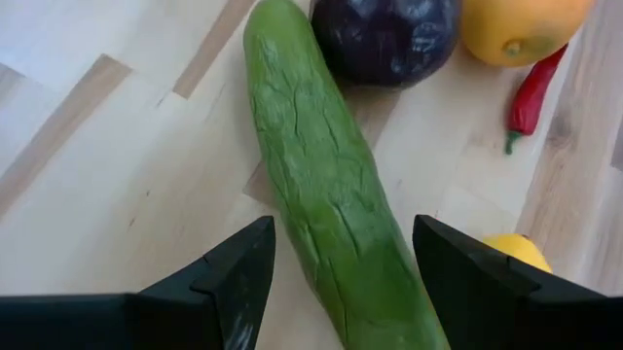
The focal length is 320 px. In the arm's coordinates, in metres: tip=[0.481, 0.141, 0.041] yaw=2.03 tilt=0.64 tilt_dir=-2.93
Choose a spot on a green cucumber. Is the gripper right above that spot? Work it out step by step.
Green cucumber: at (326, 194)
Going straight down, the gripper lands at: (343, 231)
Error right in the image ≈ -0.007 m
Error up in the image ≈ 0.012 m
Image right, in the arm's axes = (cos(yaw), sin(yaw)) = (cos(2.03), sin(2.03)) = (-0.443, 0.896)
Image up, in the arm's axes = (-sin(yaw), cos(yaw)) = (-0.896, -0.443)
Move = error right × image right + error up × image up = -0.007 × (-0.443, 0.896) + 0.012 × (-0.896, -0.443) = (-0.008, -0.012) m
Goal = tip + move = (0.481, 0.141) + (-0.008, -0.012) = (0.473, 0.129) m
Length of the move = √((-0.008)² + (-0.012)²) = 0.014 m
Lined up (within 0.02 m)? 0.014 < 0.02, so yes
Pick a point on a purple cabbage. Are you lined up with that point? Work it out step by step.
Purple cabbage: at (386, 36)
Going straight down, the gripper lands at: (343, 231)
Error right in the image ≈ 0.015 m
Error up in the image ≈ 0.076 m
Image right, in the arm's axes = (cos(yaw), sin(yaw)) = (cos(2.03), sin(2.03)) = (-0.443, 0.896)
Image up, in the arm's axes = (-sin(yaw), cos(yaw)) = (-0.896, -0.443)
Move = error right × image right + error up × image up = 0.015 × (-0.443, 0.896) + 0.076 × (-0.896, -0.443) = (-0.075, -0.020) m
Goal = tip + move = (0.481, 0.141) + (-0.075, -0.020) = (0.406, 0.121) m
Length of the move = √((-0.075)² + (-0.020)²) = 0.078 m
Lined up (within 0.02 m)? 0.078 ≥ 0.02, so no
